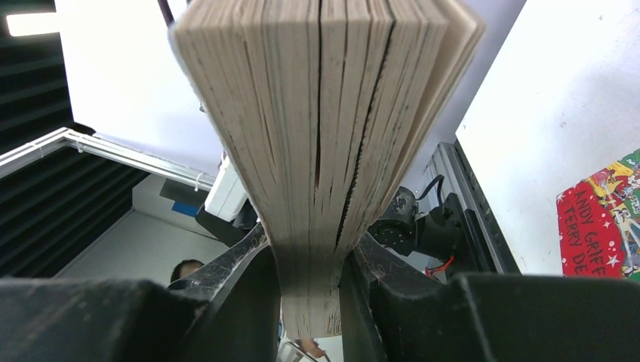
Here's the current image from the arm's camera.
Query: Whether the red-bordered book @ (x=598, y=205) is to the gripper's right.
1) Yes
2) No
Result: 1)
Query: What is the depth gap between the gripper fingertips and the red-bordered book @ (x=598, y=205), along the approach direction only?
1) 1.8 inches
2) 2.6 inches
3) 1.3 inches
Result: 2)
